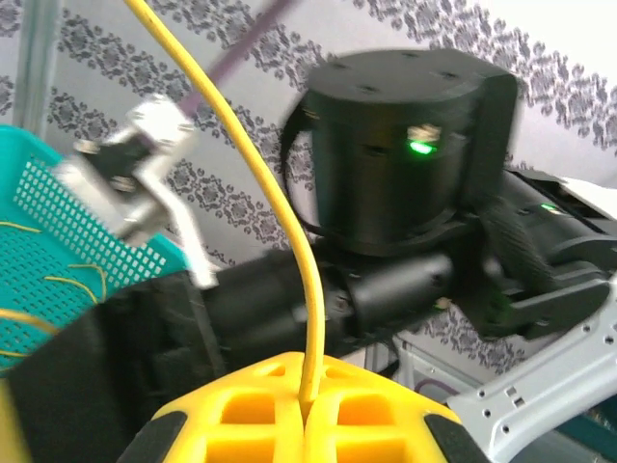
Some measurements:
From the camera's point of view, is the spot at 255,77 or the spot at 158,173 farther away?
The spot at 255,77.
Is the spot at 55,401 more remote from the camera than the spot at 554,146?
No.
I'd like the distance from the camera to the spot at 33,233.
50.7 cm.
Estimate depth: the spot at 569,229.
16.1 cm.
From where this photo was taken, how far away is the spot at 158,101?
14.7 cm.
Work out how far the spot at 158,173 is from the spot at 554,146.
57.6 cm.
